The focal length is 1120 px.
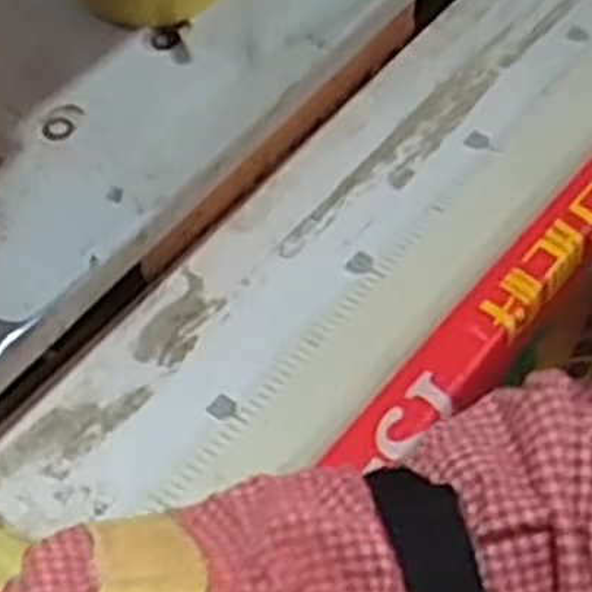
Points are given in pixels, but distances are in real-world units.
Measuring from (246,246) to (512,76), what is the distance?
18.3 cm

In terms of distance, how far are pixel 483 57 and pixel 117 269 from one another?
0.257 meters

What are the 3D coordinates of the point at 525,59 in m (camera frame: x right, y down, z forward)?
(0.122, -0.126, 0.619)

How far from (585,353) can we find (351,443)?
1.742 ft

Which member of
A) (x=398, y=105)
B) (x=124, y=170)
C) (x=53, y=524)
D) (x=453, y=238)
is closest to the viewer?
(x=53, y=524)

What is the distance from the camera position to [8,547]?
16.29 inches

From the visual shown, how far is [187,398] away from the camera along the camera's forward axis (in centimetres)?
47.7

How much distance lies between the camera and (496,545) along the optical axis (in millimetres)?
312

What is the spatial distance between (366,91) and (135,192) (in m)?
0.171

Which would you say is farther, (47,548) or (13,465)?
(13,465)

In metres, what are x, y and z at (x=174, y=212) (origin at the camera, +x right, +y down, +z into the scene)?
(-0.052, -0.036, 0.484)

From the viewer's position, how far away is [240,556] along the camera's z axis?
1.000ft

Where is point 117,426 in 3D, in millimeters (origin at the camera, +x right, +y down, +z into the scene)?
(-76, 55, 471)

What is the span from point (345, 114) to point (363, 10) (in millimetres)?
55

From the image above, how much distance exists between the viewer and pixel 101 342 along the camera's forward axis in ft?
1.636

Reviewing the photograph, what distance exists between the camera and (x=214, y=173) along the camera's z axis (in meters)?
0.500

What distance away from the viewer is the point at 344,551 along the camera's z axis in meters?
0.302

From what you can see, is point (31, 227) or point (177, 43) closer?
point (31, 227)

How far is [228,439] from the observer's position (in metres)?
0.467

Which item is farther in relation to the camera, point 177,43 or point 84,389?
point 177,43

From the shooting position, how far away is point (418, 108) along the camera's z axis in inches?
23.51

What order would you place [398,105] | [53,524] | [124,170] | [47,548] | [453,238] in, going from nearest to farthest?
[47,548], [53,524], [124,170], [453,238], [398,105]

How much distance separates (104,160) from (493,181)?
0.194 m
